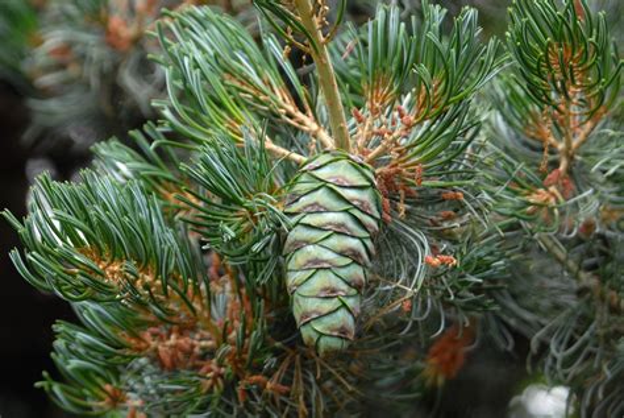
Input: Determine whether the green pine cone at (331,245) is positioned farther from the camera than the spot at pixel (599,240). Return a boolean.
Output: false
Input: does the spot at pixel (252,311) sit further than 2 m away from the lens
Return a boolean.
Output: false
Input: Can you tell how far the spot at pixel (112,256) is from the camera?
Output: 0.624 m
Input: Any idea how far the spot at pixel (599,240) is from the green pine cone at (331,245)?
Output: 0.186 m
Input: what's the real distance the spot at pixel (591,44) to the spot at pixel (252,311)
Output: 0.188 m
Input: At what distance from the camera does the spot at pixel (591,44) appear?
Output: 0.632 m
